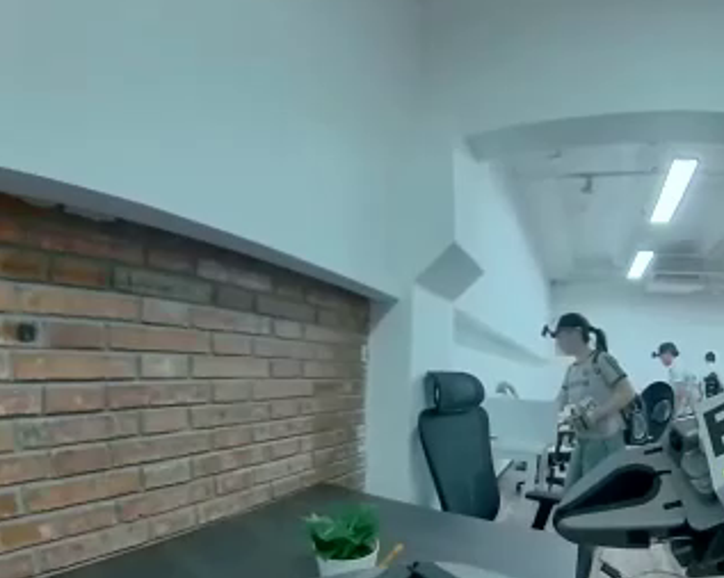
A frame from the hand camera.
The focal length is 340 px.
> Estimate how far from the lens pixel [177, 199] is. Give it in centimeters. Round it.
I'd say 66 centimeters.
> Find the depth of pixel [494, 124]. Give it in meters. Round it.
Maybe 1.37 meters.
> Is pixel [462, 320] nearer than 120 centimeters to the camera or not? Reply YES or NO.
NO.
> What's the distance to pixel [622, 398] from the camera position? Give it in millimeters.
The depth is 1371 millimeters.
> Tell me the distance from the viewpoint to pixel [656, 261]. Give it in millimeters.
It's 4174 millimeters away.
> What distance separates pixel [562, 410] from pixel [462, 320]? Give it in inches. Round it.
Roughly 31 inches.
